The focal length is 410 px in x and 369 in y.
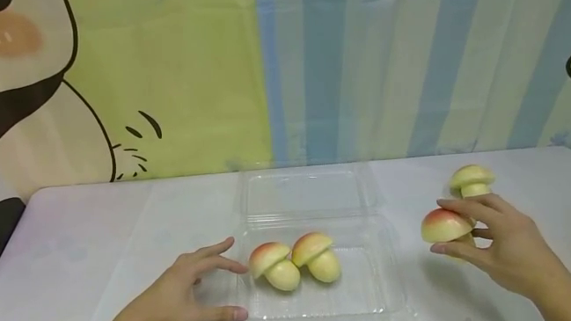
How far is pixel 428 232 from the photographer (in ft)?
1.69

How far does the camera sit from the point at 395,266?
0.59 metres

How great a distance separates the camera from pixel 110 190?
734mm

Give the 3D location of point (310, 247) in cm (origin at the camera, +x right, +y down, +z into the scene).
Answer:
(3.4, 13.0, 55.0)

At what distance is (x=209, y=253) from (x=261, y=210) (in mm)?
167

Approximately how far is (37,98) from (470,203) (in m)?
0.64

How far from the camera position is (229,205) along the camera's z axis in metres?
0.68

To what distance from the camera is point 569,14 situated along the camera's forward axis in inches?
24.64

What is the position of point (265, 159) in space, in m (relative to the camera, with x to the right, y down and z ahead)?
(-0.037, -0.002, 0.750)

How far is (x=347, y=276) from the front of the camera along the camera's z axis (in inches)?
22.84

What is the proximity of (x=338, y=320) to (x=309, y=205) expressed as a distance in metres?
0.21

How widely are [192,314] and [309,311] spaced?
170mm

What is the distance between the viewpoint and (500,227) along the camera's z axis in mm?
460

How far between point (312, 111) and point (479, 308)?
1.289 feet

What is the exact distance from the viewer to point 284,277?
21.81 inches

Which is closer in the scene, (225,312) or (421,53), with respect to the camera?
(225,312)

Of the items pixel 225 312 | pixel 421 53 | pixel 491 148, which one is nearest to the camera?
pixel 225 312

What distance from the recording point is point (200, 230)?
64.2 cm

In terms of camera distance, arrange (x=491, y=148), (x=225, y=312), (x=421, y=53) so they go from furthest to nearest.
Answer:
(x=491, y=148) → (x=421, y=53) → (x=225, y=312)

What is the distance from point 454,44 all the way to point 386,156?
0.772 ft

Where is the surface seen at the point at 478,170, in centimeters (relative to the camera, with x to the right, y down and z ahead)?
(30.5, 1.9, 66.4)
